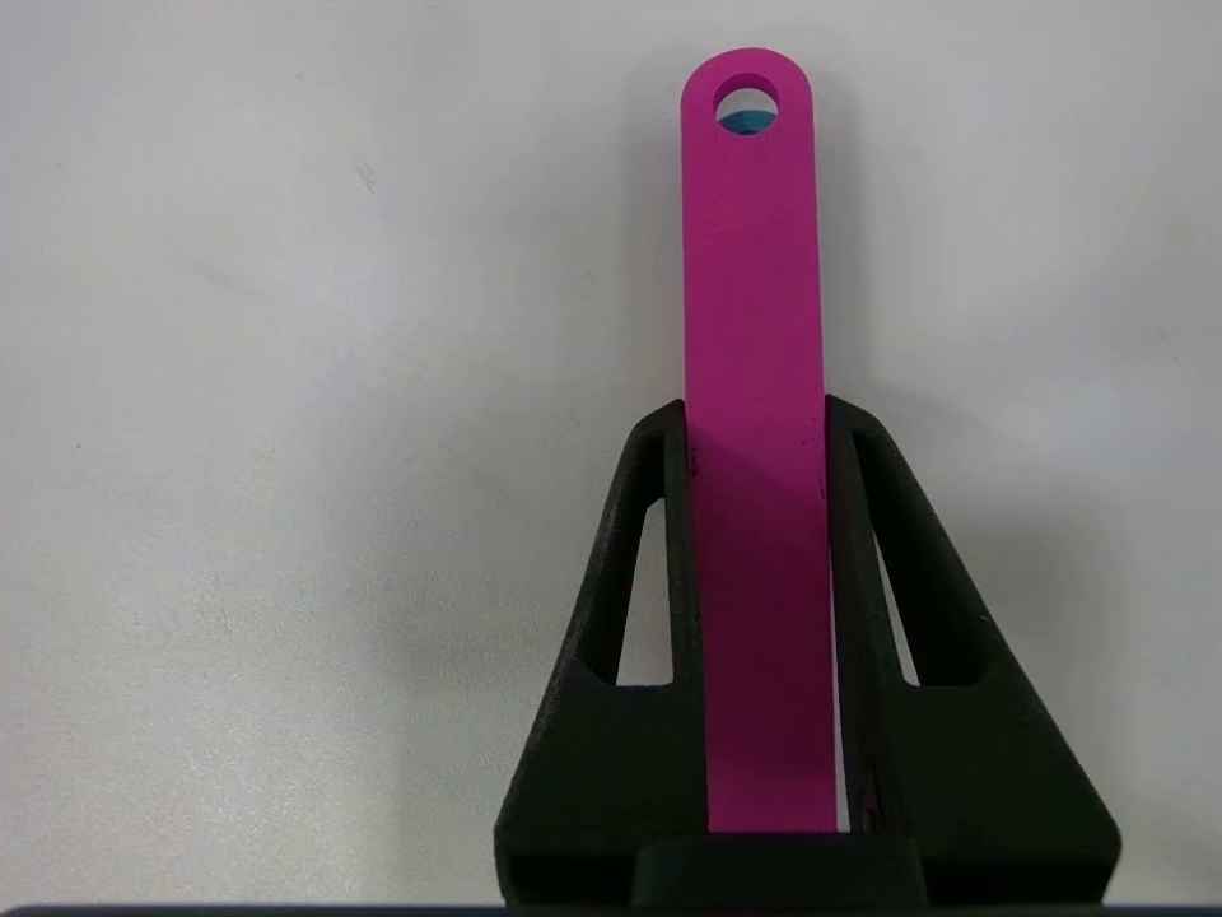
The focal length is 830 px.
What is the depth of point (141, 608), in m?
0.118
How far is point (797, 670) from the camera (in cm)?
11.6
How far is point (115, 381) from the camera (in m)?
0.122
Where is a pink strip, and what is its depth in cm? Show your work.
Location: (754, 383)
Edges: (687, 444), (826, 438)
Span in the image = √((826 − 687)² + (444 − 438)²) = 139 px
Physical span ≈ 1.9 cm
Distance = focal length × physical span ÷ span in the image = 830 × 1.9 ÷ 139 = 11.3 cm
